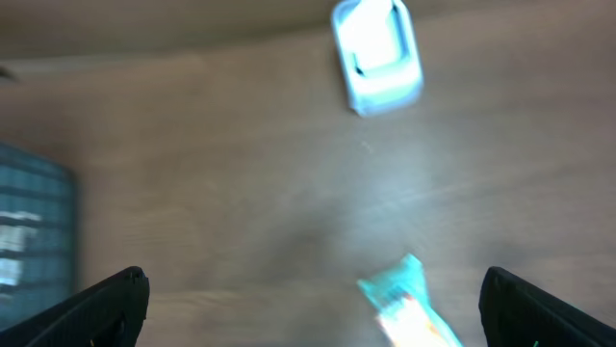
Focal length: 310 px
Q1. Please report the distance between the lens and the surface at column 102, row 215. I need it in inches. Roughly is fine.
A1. 19 in

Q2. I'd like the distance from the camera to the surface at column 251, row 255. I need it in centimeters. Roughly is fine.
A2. 44 cm

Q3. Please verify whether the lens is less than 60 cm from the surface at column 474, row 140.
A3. yes

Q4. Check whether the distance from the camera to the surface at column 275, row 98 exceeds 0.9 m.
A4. no

